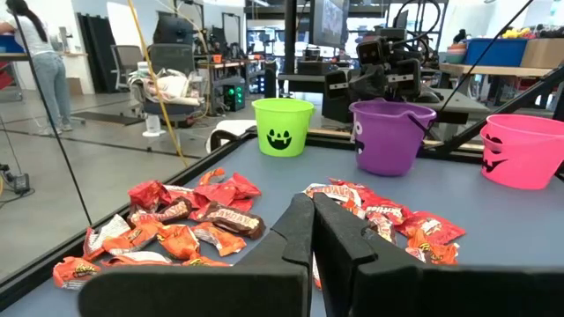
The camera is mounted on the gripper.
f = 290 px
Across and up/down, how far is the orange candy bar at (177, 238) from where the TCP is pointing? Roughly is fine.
About 5 inches to the left and 6 inches down.
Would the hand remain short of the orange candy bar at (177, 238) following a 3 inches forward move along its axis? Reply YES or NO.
YES
